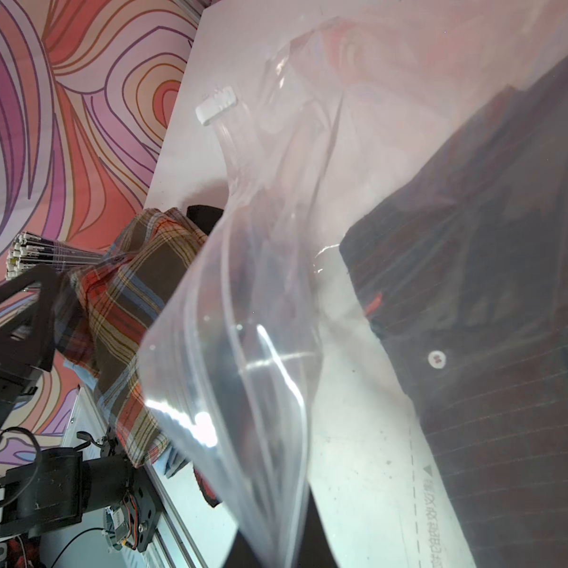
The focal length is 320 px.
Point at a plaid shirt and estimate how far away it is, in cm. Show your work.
Pixel: (113, 294)
Opposite edges: (103, 415), (141, 212)
Size in the image = sqrt((141 - 103)^2 + (415 - 212)^2) = 207 px
Actual size ≈ 22.9 cm
Distance from the camera = focal length * actual size / size in the image = 320 * 22.9 / 207 = 35.4 cm
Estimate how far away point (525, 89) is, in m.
0.217
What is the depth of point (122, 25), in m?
0.601
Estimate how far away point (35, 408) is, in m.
0.657
